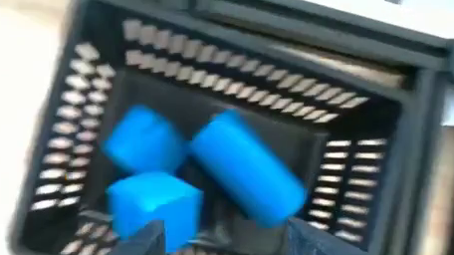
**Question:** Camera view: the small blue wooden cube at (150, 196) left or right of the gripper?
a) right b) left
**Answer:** b)

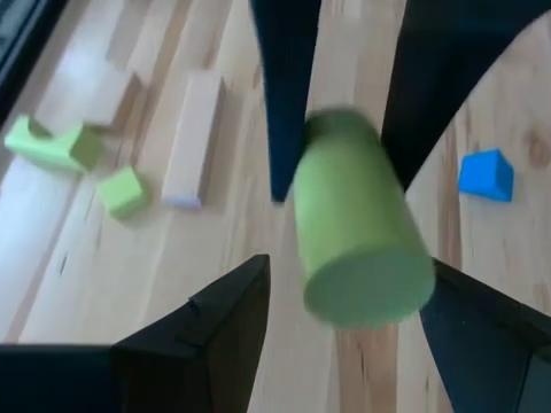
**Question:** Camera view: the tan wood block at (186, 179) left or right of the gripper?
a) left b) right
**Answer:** a)

